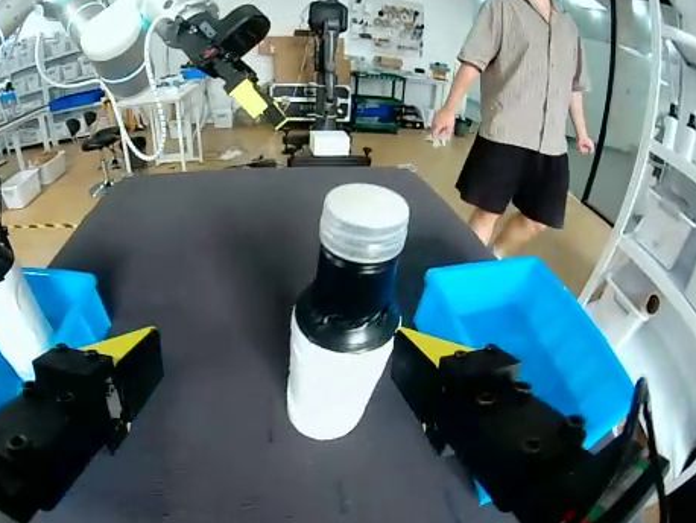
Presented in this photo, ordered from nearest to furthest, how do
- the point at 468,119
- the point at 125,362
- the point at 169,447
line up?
the point at 125,362 < the point at 169,447 < the point at 468,119

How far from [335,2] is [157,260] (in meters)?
2.482

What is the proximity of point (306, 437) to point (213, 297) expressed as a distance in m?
0.197

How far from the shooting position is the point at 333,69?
2.181 m

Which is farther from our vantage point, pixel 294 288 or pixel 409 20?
pixel 409 20

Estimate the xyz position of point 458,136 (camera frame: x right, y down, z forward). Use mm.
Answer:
(1640, -1718, 4175)

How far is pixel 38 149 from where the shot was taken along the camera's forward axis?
97.37 inches

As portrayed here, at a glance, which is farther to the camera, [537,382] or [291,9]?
[291,9]

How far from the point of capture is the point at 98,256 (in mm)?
361

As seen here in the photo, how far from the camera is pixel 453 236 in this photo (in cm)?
51.4

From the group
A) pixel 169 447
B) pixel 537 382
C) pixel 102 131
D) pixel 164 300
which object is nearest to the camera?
pixel 169 447

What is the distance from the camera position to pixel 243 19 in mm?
297

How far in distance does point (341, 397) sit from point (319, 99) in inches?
101.72

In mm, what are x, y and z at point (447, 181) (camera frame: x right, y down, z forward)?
(912, -684, 2735)

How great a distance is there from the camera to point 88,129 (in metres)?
2.279

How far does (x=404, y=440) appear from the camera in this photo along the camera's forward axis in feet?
0.799

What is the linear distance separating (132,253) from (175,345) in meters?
0.189

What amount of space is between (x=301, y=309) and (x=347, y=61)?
148.74 inches

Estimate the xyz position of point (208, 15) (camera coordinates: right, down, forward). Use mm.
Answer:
(-168, -317, 296)

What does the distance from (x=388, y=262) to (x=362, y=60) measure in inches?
180.32

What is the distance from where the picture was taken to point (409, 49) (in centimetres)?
384.2

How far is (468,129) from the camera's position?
413.1 cm

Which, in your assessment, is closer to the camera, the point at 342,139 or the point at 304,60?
the point at 342,139
